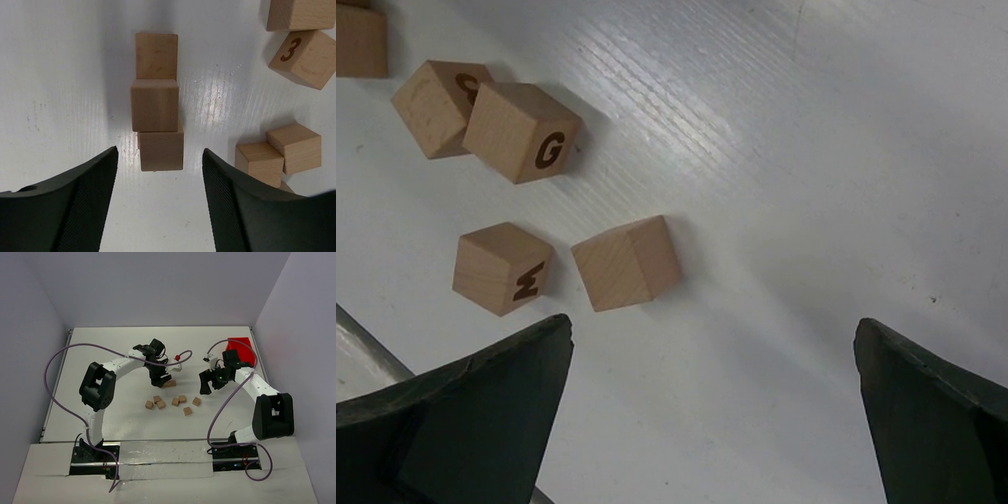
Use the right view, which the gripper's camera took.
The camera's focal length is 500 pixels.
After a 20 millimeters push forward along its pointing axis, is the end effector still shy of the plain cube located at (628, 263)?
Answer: yes
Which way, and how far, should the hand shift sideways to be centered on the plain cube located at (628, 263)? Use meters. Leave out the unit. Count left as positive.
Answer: 0.035
